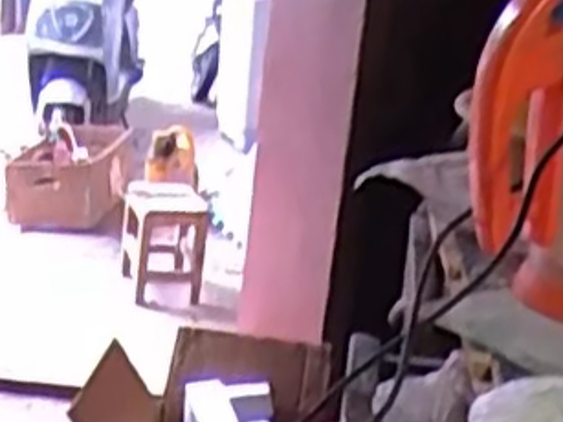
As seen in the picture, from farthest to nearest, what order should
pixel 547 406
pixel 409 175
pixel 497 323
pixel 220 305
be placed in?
pixel 220 305 > pixel 409 175 > pixel 497 323 > pixel 547 406

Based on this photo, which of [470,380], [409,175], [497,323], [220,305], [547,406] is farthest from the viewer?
[220,305]

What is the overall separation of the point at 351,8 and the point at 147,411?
692mm

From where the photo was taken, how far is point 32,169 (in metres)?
2.91

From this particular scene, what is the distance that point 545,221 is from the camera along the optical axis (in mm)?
869

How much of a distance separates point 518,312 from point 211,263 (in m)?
2.10

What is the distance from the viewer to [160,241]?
2.80 m

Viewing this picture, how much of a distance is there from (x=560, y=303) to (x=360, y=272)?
62.5cm

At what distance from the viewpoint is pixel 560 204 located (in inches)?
33.47

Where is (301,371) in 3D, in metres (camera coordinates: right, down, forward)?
(0.029, 0.228, 1.544)

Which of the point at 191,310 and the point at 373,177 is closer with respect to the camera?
the point at 373,177

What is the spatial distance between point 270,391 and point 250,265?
111.5 centimetres

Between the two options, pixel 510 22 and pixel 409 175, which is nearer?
pixel 510 22

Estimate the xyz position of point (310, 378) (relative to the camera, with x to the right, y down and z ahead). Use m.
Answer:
(0.042, 0.238, 1.538)

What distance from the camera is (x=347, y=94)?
1.83 meters

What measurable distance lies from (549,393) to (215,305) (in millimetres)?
2096

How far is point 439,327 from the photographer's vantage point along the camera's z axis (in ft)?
2.76

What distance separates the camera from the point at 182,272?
279.4cm

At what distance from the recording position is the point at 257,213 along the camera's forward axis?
8.216 feet

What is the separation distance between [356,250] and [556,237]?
61.4cm

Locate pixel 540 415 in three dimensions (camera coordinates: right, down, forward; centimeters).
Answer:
(15.8, 12.5, 65.7)

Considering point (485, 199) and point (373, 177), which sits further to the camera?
point (373, 177)

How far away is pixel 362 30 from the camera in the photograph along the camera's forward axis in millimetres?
1746
